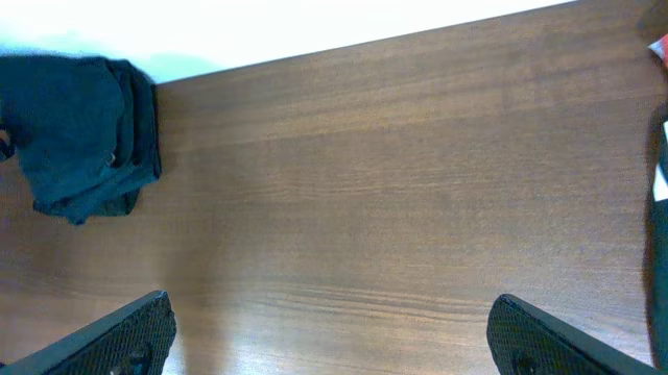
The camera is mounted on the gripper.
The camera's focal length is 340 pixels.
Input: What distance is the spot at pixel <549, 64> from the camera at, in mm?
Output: About 454 mm
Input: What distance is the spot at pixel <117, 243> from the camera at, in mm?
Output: About 644 mm
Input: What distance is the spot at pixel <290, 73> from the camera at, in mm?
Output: About 589 mm
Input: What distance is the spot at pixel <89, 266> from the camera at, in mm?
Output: About 657 mm
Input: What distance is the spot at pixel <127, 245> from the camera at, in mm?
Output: About 634 mm
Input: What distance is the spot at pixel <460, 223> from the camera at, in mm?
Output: About 451 mm
